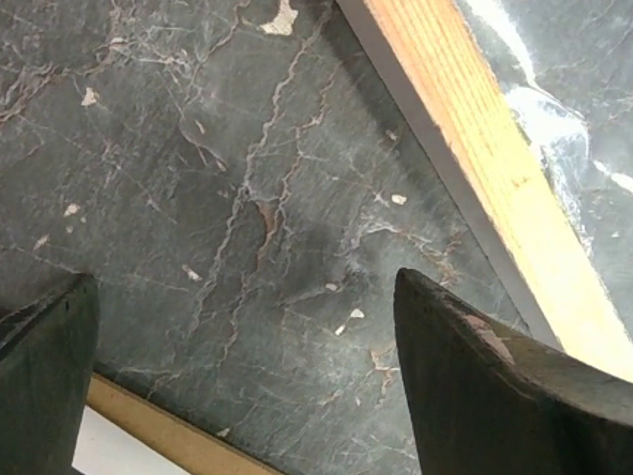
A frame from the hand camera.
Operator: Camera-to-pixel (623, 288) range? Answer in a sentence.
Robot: Pixel (623, 288) lies at roughly 0.180 m from the camera.
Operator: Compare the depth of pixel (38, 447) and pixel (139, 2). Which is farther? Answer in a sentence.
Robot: Depth comparison of pixel (38, 447) and pixel (139, 2): the farther is pixel (139, 2).
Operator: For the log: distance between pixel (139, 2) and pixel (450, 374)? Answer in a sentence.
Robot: A straight line from pixel (139, 2) to pixel (450, 374) would be 0.098 m long.
